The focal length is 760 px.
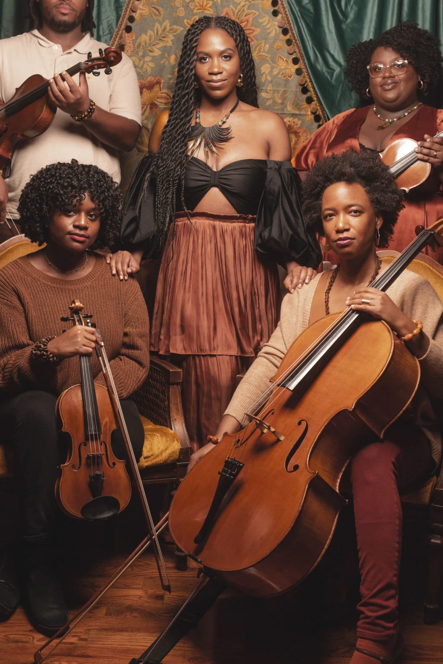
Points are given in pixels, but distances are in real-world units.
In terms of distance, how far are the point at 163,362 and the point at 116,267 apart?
358mm

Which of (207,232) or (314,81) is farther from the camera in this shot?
(314,81)

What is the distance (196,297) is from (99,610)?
3.54 feet

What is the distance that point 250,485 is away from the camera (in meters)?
1.77

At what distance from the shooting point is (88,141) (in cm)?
289

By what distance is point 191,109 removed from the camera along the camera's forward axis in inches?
109

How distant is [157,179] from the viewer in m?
2.70

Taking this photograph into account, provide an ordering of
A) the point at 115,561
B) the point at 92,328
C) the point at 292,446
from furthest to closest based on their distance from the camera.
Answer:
the point at 115,561 → the point at 92,328 → the point at 292,446

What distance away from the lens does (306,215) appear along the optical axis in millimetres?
2390

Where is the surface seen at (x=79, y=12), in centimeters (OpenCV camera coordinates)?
(-55, -124, 291)

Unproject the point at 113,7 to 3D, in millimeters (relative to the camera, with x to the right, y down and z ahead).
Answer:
(-465, -1402, 3224)

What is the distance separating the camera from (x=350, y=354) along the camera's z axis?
73.6 inches

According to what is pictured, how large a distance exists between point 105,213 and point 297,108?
126 centimetres

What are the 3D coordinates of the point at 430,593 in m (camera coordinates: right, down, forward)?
(0.60, 0.75, 2.19)

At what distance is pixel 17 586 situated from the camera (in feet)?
7.32

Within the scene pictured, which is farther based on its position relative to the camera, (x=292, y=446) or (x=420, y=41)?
(x=420, y=41)

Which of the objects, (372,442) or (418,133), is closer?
(372,442)

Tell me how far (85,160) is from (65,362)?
0.95m

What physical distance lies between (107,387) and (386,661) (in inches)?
40.6

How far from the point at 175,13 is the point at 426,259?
1590mm

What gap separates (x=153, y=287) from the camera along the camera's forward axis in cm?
328

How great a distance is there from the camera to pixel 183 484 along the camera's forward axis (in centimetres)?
192

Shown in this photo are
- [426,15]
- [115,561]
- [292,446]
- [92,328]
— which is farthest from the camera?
[426,15]
